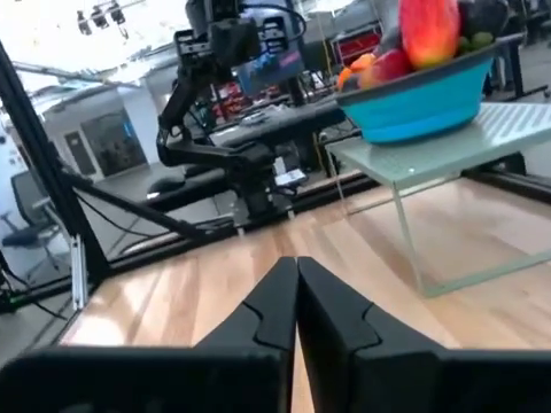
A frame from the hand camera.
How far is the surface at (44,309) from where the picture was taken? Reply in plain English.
The depth of the surface at (44,309) is 71.5cm.
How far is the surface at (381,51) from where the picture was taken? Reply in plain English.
The depth of the surface at (381,51) is 46.2cm.
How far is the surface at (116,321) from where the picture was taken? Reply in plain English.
The depth of the surface at (116,321) is 56.5cm.
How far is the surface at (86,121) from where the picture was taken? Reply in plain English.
The depth of the surface at (86,121) is 381.6cm.
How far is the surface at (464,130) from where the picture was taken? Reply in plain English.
The depth of the surface at (464,130) is 44.8cm.
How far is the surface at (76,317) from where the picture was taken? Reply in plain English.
The depth of the surface at (76,317) is 62.6cm.
